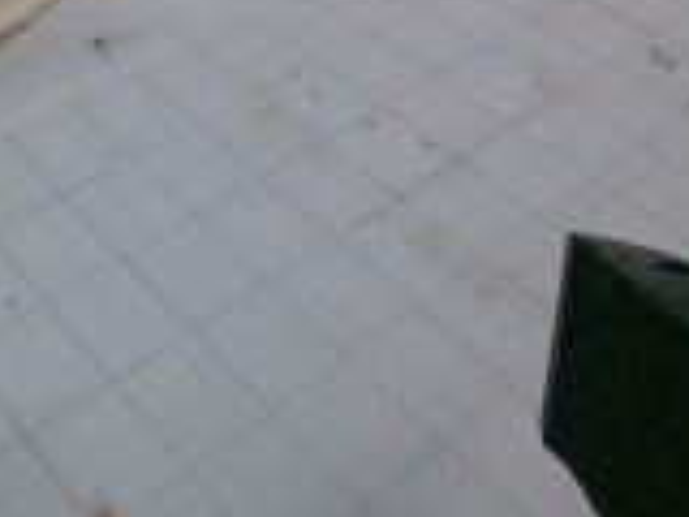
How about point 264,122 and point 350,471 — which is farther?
point 264,122

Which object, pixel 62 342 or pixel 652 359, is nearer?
pixel 652 359

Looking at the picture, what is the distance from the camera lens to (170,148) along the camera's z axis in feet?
0.719

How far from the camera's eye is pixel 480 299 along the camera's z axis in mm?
202

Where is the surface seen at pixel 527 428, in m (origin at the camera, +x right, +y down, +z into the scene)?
(0.032, 0.031, 0.183)

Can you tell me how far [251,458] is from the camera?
169mm

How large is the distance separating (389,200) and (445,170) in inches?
0.70

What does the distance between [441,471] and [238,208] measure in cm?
7.3

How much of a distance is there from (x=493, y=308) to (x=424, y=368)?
2.3 centimetres

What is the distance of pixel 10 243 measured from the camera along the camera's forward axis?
7.59 inches

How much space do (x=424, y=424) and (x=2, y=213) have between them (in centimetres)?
10.0

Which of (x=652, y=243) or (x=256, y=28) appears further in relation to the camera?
(x=256, y=28)

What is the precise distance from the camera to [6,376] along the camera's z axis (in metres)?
0.171

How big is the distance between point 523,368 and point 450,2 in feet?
0.407

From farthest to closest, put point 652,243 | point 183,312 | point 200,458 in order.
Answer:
point 652,243, point 183,312, point 200,458

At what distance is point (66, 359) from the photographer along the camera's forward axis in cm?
17.6

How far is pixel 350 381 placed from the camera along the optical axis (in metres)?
0.183

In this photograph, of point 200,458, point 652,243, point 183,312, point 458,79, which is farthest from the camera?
point 458,79

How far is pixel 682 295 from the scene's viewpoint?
9.5cm

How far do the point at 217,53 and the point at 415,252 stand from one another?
80mm

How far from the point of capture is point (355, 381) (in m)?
0.183

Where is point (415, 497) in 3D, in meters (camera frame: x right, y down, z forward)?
(0.012, 0.042, 0.170)

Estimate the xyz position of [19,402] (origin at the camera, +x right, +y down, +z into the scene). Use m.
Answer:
(-0.061, 0.027, 0.168)
